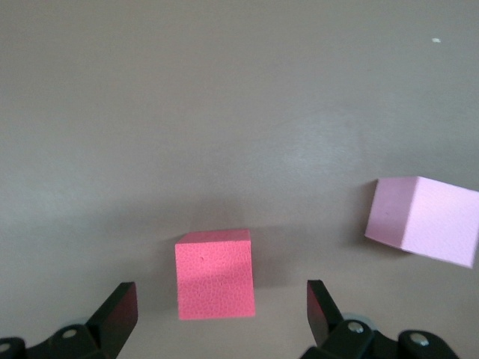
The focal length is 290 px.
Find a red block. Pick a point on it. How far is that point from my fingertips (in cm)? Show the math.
Where the fingertips would meet: at (222, 286), depth: about 16.4 cm
Red block: at (213, 259), depth: about 22.4 cm
Ahead = object depth - fingertip depth = 22.4 - 16.4 = 6.0 cm
Right of the fingertips: about -1.1 cm
Down from the fingertips: about 0.1 cm
Straight-line distance = sqrt(ahead^2 + right^2 + down^2) = sqrt(6.0^2 + (-1.1)^2 + 0.1^2) = 6.1 cm
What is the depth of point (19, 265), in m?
0.278
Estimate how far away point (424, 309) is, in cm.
28.8
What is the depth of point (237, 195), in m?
0.285
